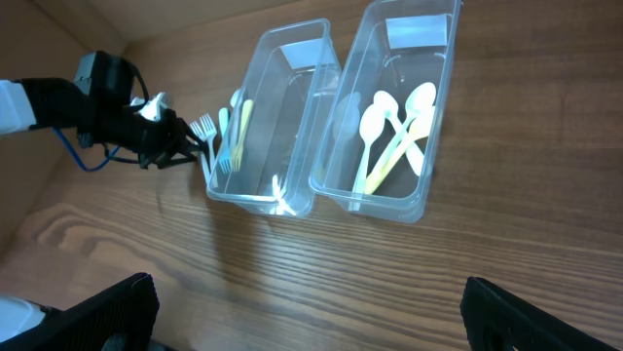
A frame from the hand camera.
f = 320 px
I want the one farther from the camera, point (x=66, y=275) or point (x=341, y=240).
point (x=66, y=275)
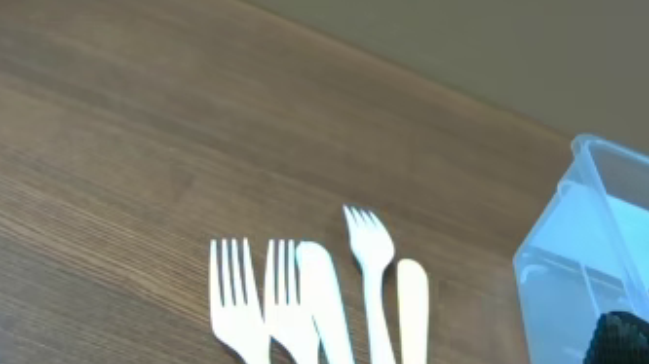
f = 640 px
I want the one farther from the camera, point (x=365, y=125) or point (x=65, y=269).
point (x=365, y=125)
